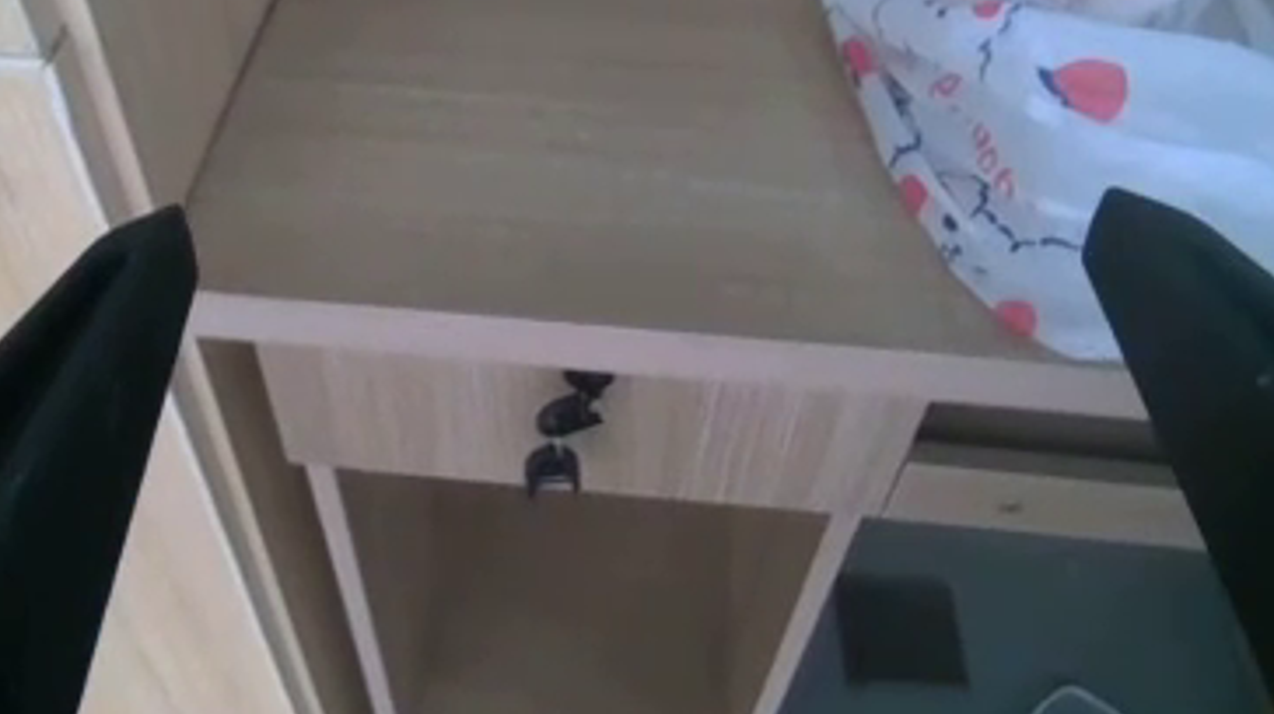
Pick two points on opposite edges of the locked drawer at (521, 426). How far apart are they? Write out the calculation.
Physical span ≈ 28.2 cm
Edges: (273, 406), (905, 457)
Apparent span = sqrt((905 - 273)^2 + (457 - 406)^2) = 634 px
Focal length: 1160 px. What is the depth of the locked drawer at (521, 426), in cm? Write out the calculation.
Distance from the camera = focal length * physical span / apparent span = 1160 * 28.2 / 634 = 51.6 cm
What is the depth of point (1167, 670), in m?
1.081
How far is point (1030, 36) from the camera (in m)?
0.408
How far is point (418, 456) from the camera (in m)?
0.543
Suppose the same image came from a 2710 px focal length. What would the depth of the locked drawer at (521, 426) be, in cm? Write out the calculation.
Distance from the camera = focal length * physical span / apparent span = 2710 * 28.2 / 634 = 120.5 cm
